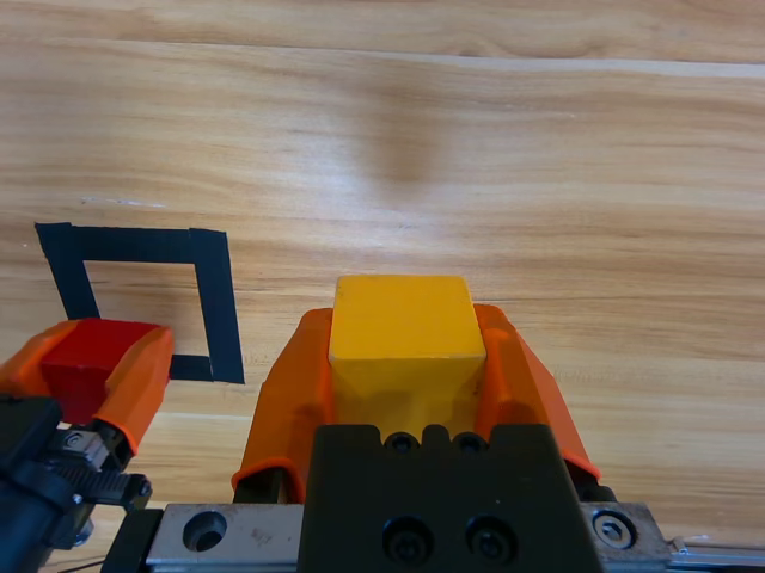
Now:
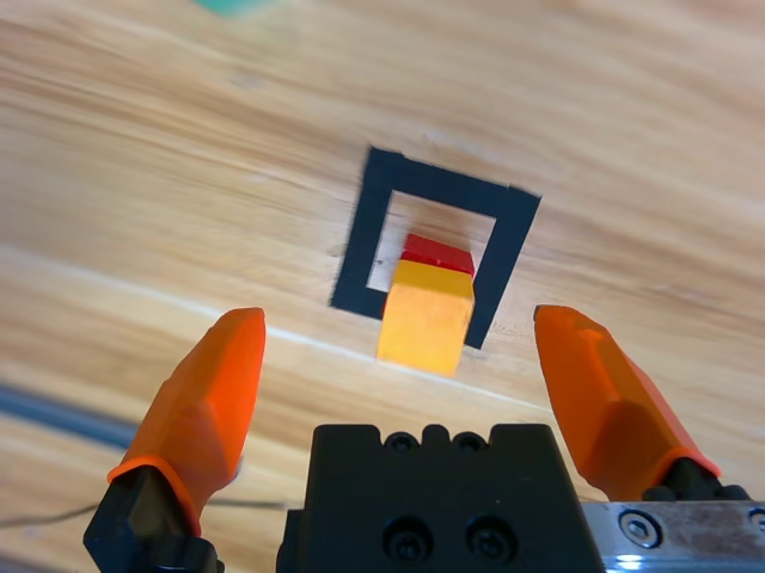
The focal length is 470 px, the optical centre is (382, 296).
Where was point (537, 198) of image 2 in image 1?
[222, 235]
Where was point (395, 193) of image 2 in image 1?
[87, 263]
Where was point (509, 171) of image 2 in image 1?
[181, 214]
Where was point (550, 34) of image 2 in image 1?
[146, 65]
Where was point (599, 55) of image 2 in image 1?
[208, 74]
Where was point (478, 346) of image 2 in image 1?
[241, 381]
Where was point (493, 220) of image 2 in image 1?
[191, 265]
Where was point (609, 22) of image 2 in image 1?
[199, 36]
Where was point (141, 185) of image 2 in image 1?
out of view
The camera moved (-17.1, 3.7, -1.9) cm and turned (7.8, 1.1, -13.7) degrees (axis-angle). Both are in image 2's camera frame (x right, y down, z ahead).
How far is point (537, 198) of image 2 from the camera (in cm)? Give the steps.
In image 1: (222, 235)
Lens distortion: small
With the camera's turn undone = (222, 235) rotated by (-7.8, -1.1, 13.7) degrees = (226, 262)
Parallax in x = 226 - 537 = -311 px
Pixels from centre = 226 - 382 = -156 px
Depth = (focal length · move right - pixels from centre · move ahead) / parallax = (470 · (-17.1) - (-156) · (-1.9)) / (-311) = (-8037 - 296.4) / (-311) = -8333.4 / (-311) = 26.8 cm
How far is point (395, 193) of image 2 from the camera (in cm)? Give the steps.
In image 1: (87, 263)
Lens distortion: small
With the camera's turn undone = (87, 263) rotated by (-7.8, -1.1, 13.7) degrees = (86, 256)
Parallax in x = 86 - 395 = -309 px
Pixels from centre = 86 - 382 = -296 px
Depth = (focal length · move right - pixels from centre · move ahead) / parallax = (470 · (-17.1) - (-296) · (-1.9)) / (-309) = (-8037 - 562.4) / (-309) = -8599.4 / (-309) = 27.8 cm
